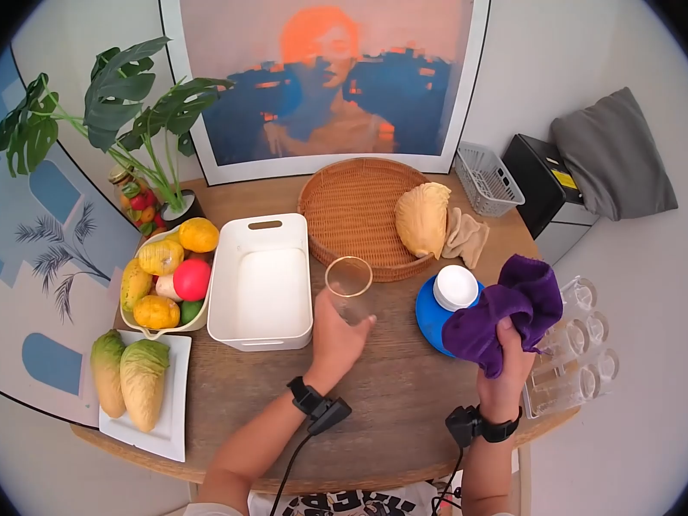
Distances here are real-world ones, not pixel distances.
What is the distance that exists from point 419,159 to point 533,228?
37.8 cm

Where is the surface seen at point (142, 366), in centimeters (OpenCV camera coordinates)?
(-32.7, 17.1, 31.0)

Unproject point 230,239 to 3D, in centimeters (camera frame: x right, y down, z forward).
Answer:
(-22.0, -3.7, 47.9)

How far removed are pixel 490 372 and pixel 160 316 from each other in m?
0.49

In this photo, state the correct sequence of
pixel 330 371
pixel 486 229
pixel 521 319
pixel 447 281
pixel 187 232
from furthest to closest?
pixel 486 229 → pixel 447 281 → pixel 187 232 → pixel 330 371 → pixel 521 319

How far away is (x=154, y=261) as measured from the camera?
0.37 m

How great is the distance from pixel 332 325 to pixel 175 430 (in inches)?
13.81

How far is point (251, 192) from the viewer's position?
641 millimetres

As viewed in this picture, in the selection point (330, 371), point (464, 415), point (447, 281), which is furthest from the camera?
point (447, 281)

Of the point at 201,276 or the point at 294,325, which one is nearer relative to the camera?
the point at 201,276

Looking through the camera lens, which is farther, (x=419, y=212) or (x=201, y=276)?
(x=419, y=212)

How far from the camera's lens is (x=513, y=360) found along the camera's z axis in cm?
21.3

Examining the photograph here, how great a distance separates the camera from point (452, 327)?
0.24 meters

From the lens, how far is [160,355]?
0.36 m

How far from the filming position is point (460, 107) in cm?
53.9

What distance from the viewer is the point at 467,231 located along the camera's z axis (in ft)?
1.81

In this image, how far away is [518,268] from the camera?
8.62 inches

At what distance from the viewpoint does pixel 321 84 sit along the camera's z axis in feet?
1.61

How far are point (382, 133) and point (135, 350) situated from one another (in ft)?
2.30

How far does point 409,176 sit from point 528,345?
535mm

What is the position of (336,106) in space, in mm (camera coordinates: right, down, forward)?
(-18, -348, 539)

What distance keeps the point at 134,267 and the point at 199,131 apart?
0.36 metres
